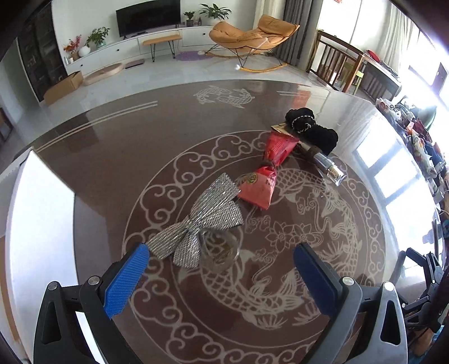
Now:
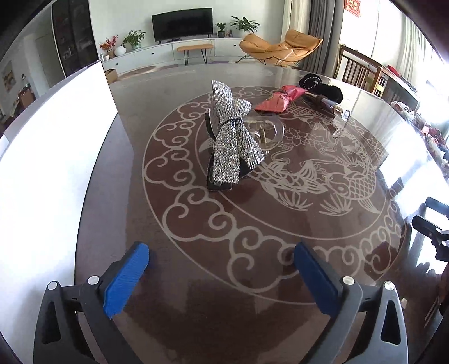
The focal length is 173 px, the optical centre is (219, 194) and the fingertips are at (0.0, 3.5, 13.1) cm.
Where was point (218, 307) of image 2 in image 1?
out of view
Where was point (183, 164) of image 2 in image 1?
[166, 299]
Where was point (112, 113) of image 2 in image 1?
[70, 203]
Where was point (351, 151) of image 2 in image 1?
[339, 232]
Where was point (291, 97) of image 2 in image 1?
[279, 161]
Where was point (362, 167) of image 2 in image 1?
[346, 251]
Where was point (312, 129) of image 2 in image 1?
[300, 213]
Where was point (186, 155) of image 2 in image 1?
[166, 289]
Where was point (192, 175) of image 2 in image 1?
[179, 313]
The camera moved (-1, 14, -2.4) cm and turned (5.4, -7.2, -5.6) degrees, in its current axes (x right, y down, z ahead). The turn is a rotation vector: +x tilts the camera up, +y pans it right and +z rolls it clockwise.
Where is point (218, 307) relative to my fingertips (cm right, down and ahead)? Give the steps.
Match in image 1: out of view, so can't triangulate
Depth by eye ≈ 9.5 cm
Right of the camera ≈ -0.1 cm
Down from the camera ≈ 7.3 cm
Offset = (right, down, depth) - fingertips = (-0.1, 7.3, 9.5) - (0.0, 3.5, 13.1) = (-0.1, 3.8, -3.6) cm
Is that point where the fingertips would close? no
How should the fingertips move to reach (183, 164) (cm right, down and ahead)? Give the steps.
Match in image 1: (166, 299)
Lens distortion: too large to triangulate
Depth by eye ≈ 16.1 cm
Right of the camera ≈ -3.5 cm
Down from the camera ≈ -2.9 cm
Offset = (right, down, depth) - fingertips = (-3.5, -2.9, 16.1) - (0.0, 3.5, 13.1) = (-3.5, -6.4, 3.0) cm
Is that point where the fingertips would close? no
